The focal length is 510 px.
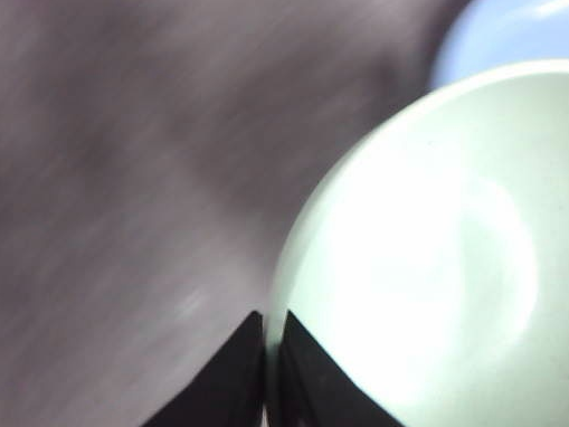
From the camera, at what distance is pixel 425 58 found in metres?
0.30

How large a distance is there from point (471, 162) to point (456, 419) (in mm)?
75

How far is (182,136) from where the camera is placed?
0.27 meters

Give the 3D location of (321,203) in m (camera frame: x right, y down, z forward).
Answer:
(0.008, -0.002, 0.104)

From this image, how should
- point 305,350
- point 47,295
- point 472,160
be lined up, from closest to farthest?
point 305,350, point 472,160, point 47,295

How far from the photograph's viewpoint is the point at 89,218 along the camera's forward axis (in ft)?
0.83

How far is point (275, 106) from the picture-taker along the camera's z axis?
28.0cm

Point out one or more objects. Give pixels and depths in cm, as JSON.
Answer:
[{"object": "bowl", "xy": [443, 272], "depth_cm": 15.9}, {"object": "plate", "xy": [532, 19], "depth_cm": 31.5}]

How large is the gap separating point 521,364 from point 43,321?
8.17 inches

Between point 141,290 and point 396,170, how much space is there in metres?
0.16

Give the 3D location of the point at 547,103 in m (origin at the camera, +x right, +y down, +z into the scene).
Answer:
(0.067, -0.028, 0.131)

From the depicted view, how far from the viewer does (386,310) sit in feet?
0.50

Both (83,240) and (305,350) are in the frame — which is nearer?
(305,350)

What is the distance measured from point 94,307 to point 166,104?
0.362ft

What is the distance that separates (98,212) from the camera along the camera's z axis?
0.835 feet

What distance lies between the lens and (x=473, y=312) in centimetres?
16.2

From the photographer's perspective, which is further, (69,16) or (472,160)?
(69,16)

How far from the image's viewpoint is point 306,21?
11.35 inches
